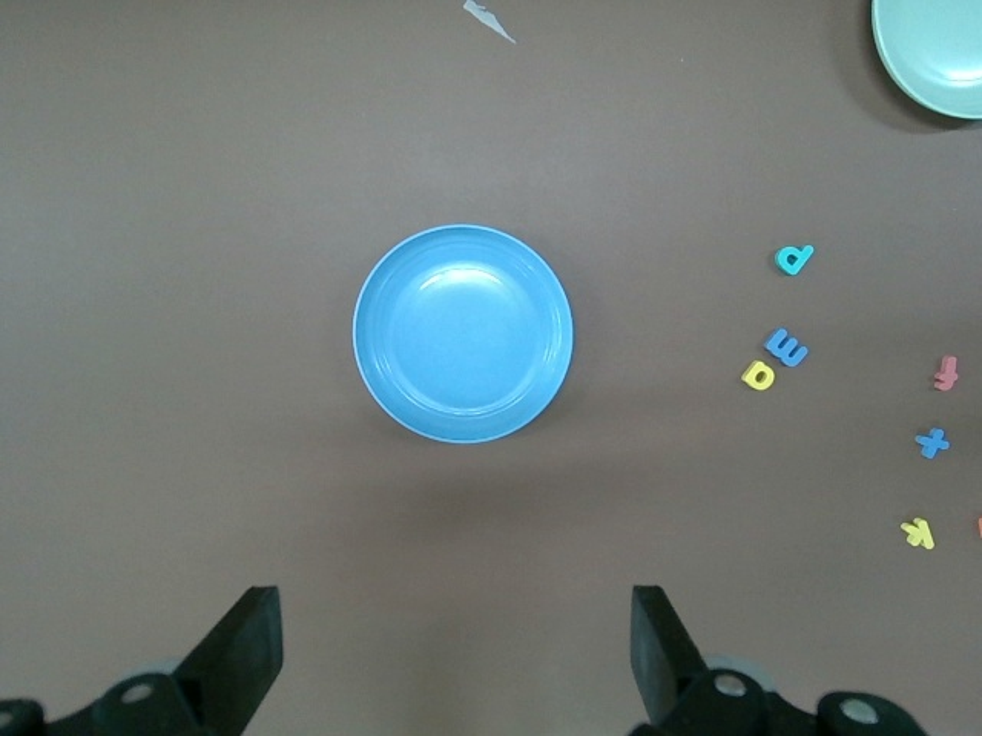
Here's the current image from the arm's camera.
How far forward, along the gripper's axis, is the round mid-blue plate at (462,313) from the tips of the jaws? about 39.4 cm
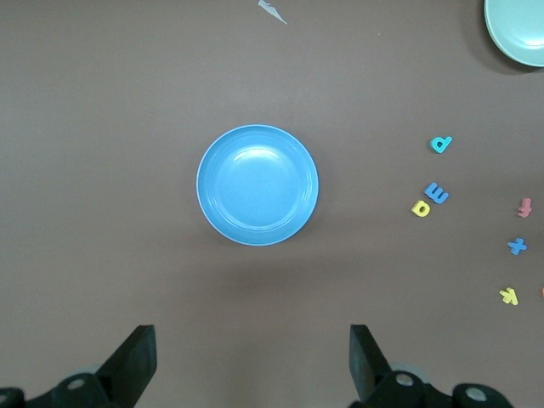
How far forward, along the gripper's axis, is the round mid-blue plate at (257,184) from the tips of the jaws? about 39.5 cm
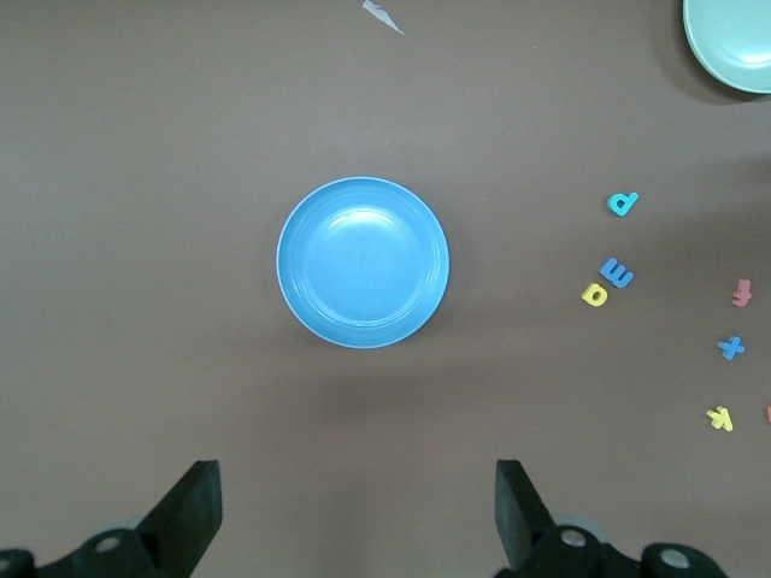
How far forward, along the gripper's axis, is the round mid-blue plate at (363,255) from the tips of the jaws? about 39.5 cm
